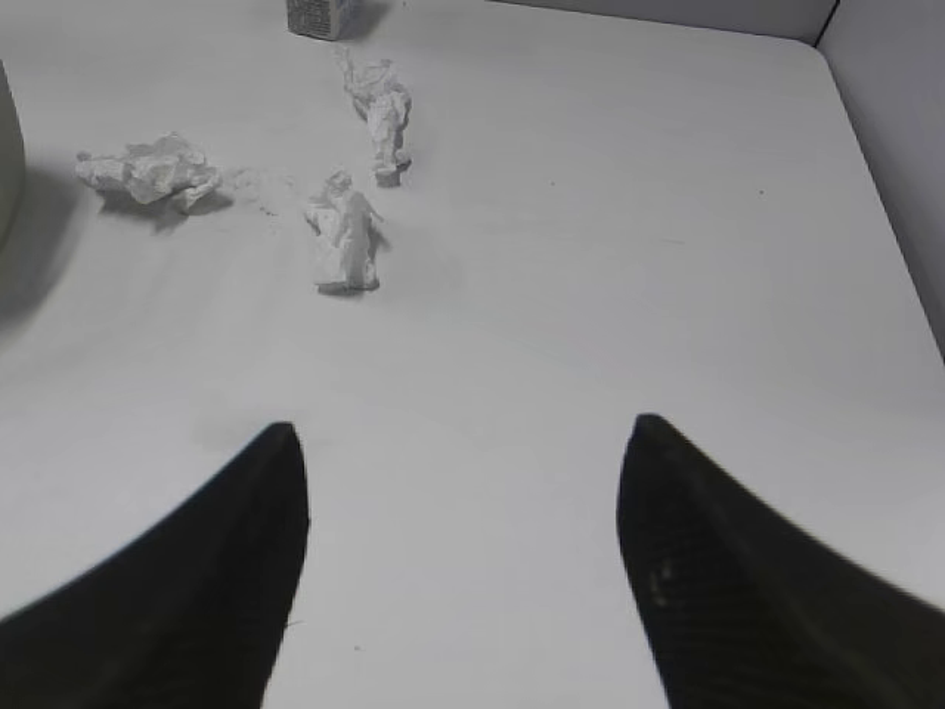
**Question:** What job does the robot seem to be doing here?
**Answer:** Probably clearing crumpled tissues off a white surface.

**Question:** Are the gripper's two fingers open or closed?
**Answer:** The two fingers are open, with a wide gap between them.

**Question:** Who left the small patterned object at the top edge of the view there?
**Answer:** The photo can't tell who left it there.

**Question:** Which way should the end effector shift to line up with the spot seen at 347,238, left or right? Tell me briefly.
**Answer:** Left, no doubt.

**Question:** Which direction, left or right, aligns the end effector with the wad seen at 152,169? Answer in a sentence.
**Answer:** I'm going with left.

